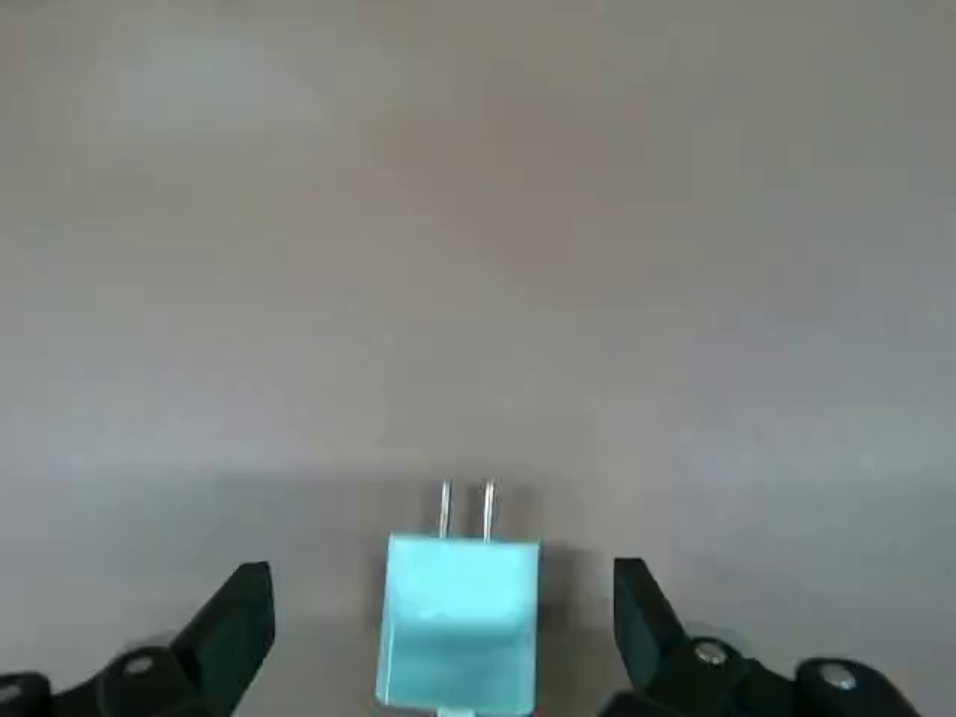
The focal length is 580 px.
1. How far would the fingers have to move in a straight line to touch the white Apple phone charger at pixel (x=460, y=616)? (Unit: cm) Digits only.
1.4
